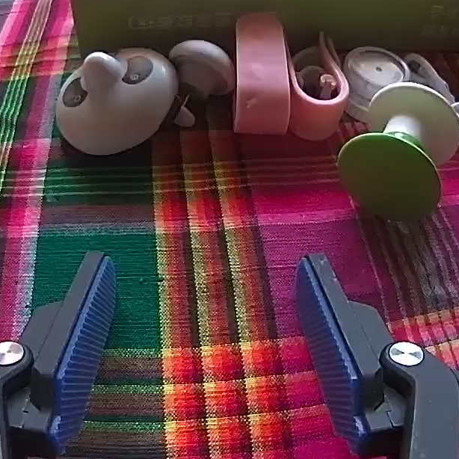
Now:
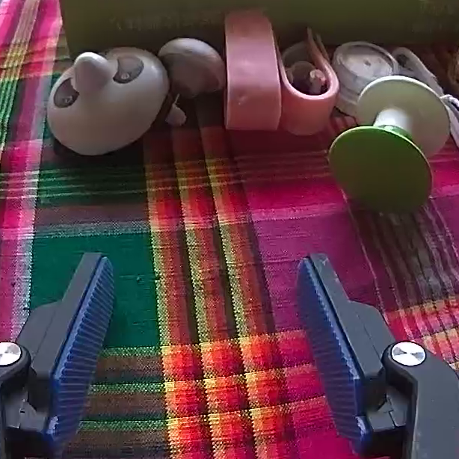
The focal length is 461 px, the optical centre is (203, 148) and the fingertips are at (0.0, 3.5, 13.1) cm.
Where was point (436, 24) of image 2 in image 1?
[448, 30]
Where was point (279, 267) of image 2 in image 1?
[284, 272]
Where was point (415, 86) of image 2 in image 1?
[426, 93]
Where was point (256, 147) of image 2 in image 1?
[264, 151]
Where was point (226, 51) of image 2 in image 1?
[236, 53]
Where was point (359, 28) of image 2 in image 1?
[371, 33]
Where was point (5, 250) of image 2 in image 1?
[10, 247]
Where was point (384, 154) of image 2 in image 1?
[392, 161]
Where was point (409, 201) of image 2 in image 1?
[417, 209]
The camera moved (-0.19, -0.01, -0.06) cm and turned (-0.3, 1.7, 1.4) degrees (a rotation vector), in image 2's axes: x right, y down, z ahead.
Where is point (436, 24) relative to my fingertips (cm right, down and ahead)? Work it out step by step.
In image 1: (448, 30)
Lens distortion: too large to triangulate
Estimated depth ≈ 19.2 cm
Right of the camera ≈ 10.9 cm
Down from the camera ≈ -5.8 cm
From the fingertips = (right, down, depth) - fingertips = (10.9, -5.8, 19.2) - (0.0, 3.5, 13.1) = (10.9, -9.3, 6.1) cm
Between the fingers? no
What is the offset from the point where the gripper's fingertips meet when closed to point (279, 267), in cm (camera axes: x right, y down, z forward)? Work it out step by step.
In image 1: (284, 272)
Lens distortion: small
With the camera's turn undone = (284, 272) rotated by (0.3, -1.7, -1.4) degrees = (273, 267)
Shift in x = 273 - 279 = -6 px, too small to triangulate
Estimated depth ≈ 12.9 cm
Right of the camera = (x - centre x) · depth / focal length = (279 - 203) · 12.9 / 461 = 2.1 cm
Down from the camera = (y - centre y) · depth / focal length = (267 - 148) · 12.9 / 461 = 3.3 cm
From the fingertips = (right, down, depth) - fingertips = (2.1, 3.3, 12.9) - (0.0, 3.5, 13.1) = (2.1, -0.2, -0.2) cm
Between the fingers? maybe
